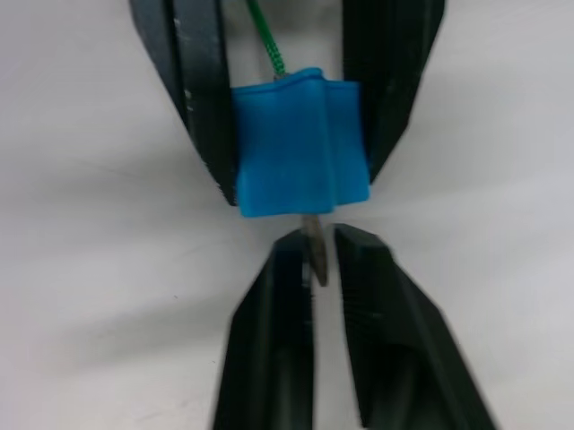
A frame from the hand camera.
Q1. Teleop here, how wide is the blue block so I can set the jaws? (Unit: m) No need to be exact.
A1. To grasp the blue block, the gripper must open about 0.03 meters.

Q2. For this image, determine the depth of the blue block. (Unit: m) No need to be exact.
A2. The z-distance from the camera to the blue block is 0.08 meters.

